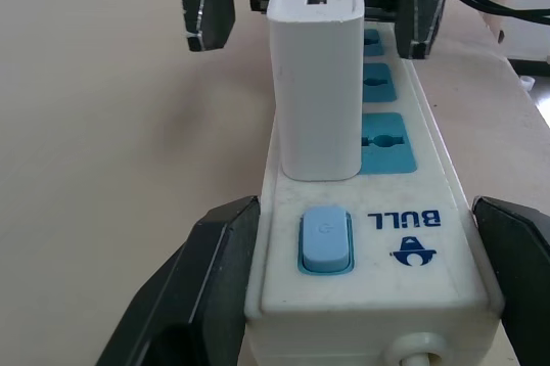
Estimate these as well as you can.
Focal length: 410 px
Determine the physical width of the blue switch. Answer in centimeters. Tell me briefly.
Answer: Somewhere near 1.2 centimeters.
